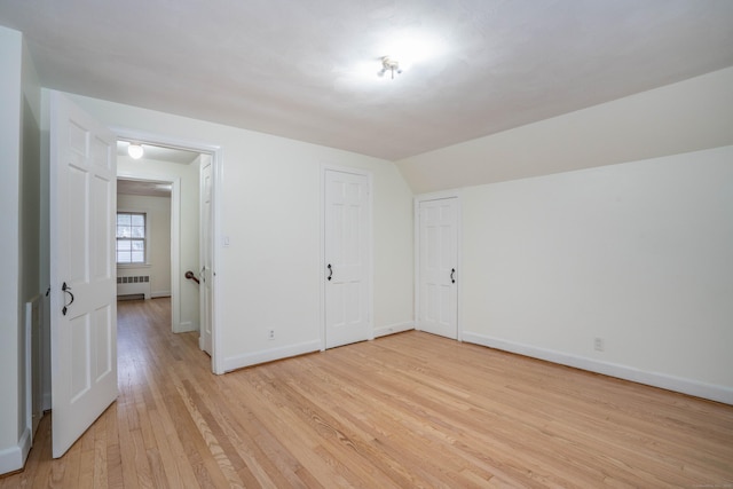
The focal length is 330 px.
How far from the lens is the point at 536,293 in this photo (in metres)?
3.96

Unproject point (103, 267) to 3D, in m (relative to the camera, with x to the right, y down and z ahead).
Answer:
(-2.07, 0.18, 2.63)

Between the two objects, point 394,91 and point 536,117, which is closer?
point 394,91

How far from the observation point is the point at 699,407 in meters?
2.72

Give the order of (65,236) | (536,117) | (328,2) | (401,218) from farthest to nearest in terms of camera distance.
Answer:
(401,218) → (536,117) → (65,236) → (328,2)

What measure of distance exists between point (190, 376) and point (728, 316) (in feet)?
16.1

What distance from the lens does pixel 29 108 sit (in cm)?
224

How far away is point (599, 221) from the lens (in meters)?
3.48

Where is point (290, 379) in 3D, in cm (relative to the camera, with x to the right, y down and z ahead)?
(-75, 133, 330)

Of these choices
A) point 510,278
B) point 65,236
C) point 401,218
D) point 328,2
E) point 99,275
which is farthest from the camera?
point 401,218

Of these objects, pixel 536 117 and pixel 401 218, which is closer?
pixel 536 117

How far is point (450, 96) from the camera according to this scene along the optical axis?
2.75m

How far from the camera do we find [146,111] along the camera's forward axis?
3033 mm

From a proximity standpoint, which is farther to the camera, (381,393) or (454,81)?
(381,393)

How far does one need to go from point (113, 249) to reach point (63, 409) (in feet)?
3.99

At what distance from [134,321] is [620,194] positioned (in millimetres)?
7302

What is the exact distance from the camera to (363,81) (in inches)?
98.6

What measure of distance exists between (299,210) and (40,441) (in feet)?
9.32

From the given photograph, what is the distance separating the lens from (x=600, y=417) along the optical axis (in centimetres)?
257

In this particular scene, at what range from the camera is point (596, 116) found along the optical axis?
2990mm

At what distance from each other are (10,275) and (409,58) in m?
2.74

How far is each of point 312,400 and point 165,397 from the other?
1282mm

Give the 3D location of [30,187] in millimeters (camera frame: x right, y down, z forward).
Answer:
(-2346, -400, 2330)
